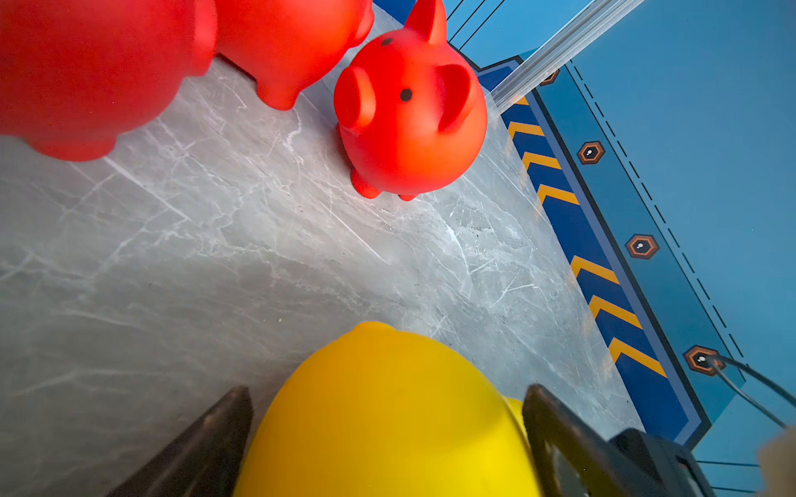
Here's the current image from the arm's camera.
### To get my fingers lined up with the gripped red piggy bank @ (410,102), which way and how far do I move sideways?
right 1.2 cm

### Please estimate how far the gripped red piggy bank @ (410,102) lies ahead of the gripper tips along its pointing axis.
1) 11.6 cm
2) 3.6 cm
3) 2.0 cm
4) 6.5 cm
1

